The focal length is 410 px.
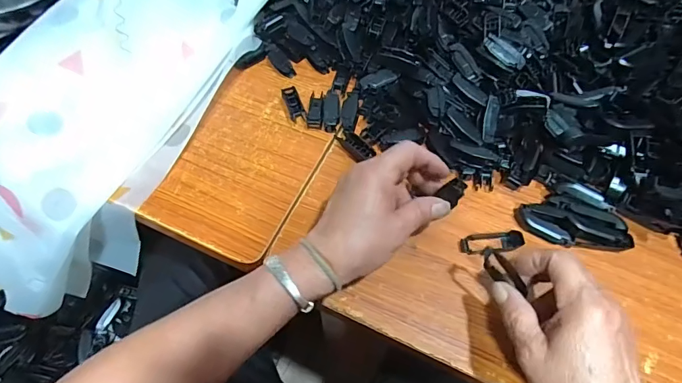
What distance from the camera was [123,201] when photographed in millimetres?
421

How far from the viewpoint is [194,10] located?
50.2 centimetres

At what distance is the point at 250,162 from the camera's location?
1.448 feet

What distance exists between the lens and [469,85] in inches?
16.71

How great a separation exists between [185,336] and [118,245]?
0.258 m

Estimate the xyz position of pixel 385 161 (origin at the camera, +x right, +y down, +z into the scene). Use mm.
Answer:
(35, -23, 322)

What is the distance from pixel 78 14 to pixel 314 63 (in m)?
0.260

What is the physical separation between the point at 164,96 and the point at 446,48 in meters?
0.334

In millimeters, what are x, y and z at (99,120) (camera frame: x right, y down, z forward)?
(-265, -78, 453)

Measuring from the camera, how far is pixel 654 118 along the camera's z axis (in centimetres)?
39.4

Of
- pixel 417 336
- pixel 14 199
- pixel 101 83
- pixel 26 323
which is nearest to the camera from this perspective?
pixel 417 336

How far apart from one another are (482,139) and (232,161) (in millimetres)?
262

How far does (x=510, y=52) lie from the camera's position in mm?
427

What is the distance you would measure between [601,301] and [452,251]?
142 mm

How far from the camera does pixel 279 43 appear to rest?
0.509 metres

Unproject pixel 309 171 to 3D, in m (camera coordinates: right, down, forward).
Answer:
(-0.034, -0.021, 0.434)

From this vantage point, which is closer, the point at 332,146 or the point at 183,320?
the point at 183,320

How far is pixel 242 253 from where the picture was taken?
0.390m

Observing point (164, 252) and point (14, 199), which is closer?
point (14, 199)

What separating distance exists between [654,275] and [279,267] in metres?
0.342

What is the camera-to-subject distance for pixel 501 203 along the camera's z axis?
417 mm

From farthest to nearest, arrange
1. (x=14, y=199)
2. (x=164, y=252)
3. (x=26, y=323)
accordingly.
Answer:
(x=26, y=323) → (x=164, y=252) → (x=14, y=199)

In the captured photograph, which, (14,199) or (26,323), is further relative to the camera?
(26,323)
